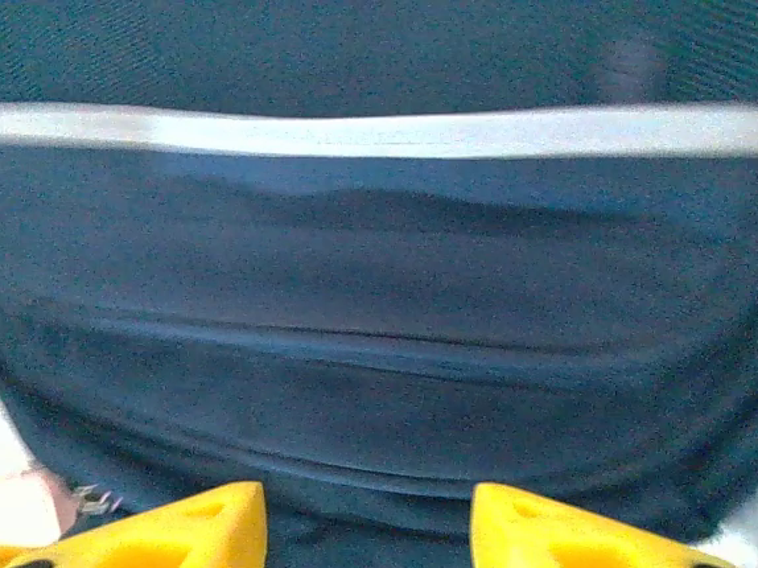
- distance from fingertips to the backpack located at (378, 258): 0.064 meters
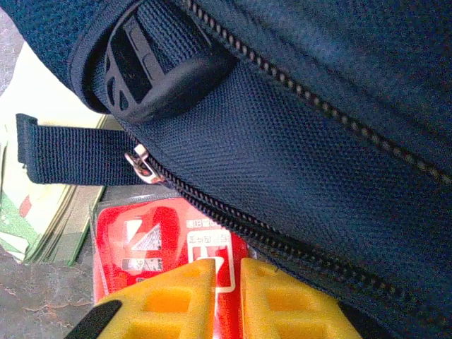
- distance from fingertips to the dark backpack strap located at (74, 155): 0.076 meters
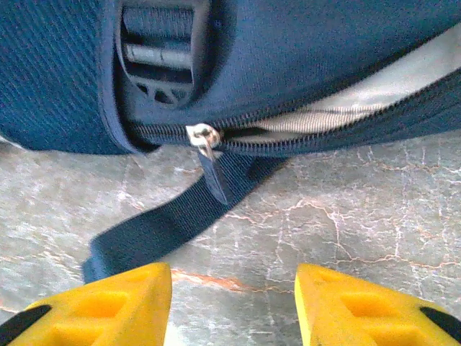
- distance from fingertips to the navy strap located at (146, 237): 0.066 meters
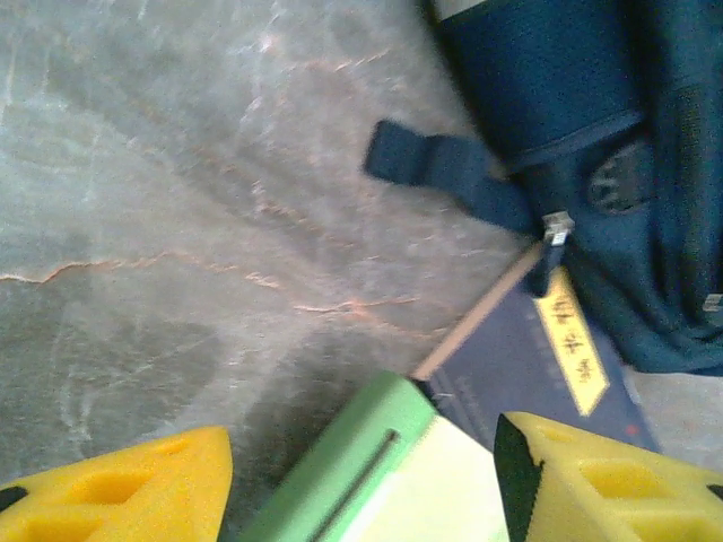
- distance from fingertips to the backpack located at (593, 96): 0.183 meters
